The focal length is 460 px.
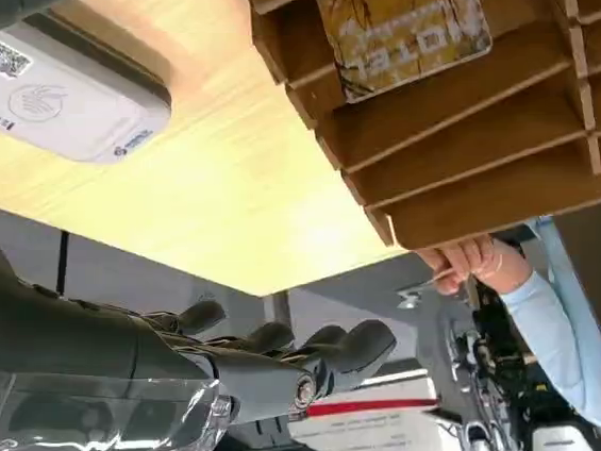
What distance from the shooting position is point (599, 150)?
0.728ft

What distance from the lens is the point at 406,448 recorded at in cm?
756.3

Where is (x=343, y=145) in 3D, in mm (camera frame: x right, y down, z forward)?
(21, -40, 228)

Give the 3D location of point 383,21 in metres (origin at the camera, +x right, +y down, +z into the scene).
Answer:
(0.031, -0.078, 0.176)

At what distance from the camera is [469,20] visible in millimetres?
166

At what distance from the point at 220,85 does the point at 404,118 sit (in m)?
0.15

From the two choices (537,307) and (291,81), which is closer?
(291,81)

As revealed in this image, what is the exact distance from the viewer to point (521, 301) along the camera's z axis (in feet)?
2.62

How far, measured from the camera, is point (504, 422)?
1.93 meters

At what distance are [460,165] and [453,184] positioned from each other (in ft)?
0.09

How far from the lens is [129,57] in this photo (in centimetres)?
28.2

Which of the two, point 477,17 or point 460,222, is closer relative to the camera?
point 477,17

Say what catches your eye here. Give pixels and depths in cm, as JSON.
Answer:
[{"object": "card", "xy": [403, 19], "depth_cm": 17.3}, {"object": "reader", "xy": [68, 99], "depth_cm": 26.9}]

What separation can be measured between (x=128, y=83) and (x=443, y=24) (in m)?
0.19

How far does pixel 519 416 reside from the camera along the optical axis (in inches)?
75.52

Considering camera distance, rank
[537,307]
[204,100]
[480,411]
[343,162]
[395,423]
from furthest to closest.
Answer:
[395,423] → [480,411] → [537,307] → [204,100] → [343,162]

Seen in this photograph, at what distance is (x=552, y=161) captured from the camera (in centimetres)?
23.0

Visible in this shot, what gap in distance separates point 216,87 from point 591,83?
8.66 inches
